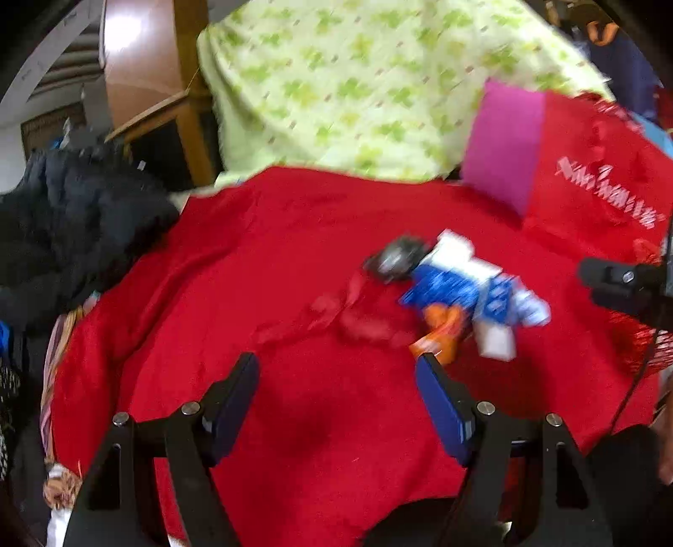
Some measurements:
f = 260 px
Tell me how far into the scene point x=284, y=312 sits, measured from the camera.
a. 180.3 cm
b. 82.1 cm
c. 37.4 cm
c. 37.4 cm
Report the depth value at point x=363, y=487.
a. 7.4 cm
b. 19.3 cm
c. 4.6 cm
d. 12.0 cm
b. 19.3 cm
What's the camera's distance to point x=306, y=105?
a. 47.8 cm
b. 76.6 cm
b. 76.6 cm
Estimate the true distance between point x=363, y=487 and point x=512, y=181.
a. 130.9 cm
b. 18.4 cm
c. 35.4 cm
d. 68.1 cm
d. 68.1 cm
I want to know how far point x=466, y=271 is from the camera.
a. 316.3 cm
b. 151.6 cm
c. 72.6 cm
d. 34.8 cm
d. 34.8 cm
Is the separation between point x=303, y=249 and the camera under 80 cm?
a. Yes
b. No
a. Yes
